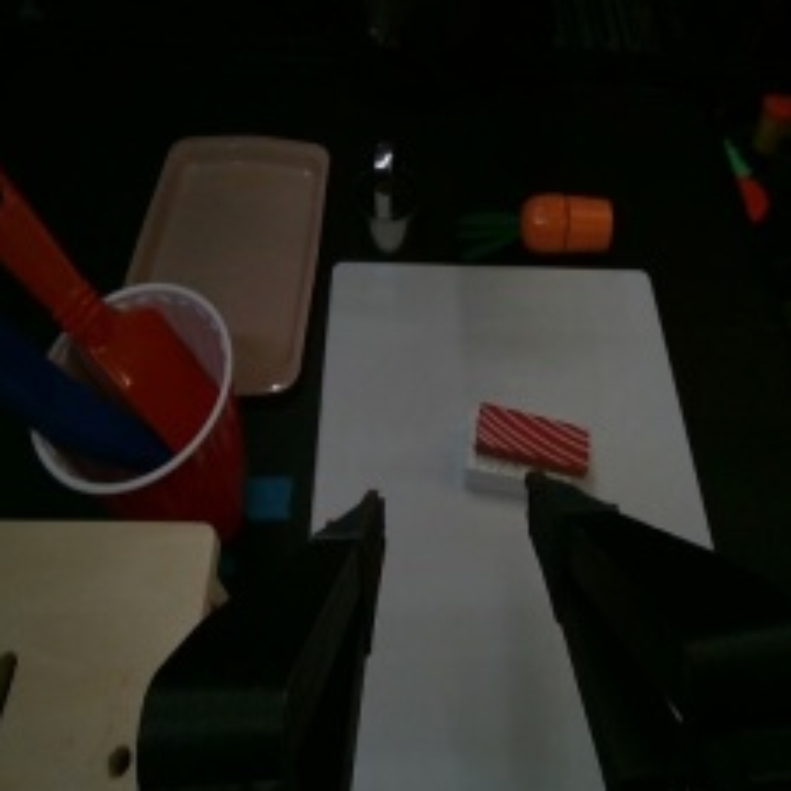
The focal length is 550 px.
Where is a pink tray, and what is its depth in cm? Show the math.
Pixel: (236, 222)
Opposite edges: (138, 250), (311, 273)
Apparent size = √((311 - 138)² + (273 - 250)²) = 175 px
Physical size ≈ 13.6 cm
Distance = focal length · physical size / apparent size = 550 · 13.6 / 175 = 42.7 cm
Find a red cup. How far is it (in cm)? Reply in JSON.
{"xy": [208, 481], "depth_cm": 28.6}
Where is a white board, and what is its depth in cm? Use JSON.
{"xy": [470, 715], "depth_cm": 30.7}
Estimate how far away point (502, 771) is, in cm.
29.6
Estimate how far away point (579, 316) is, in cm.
41.7
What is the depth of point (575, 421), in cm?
38.1
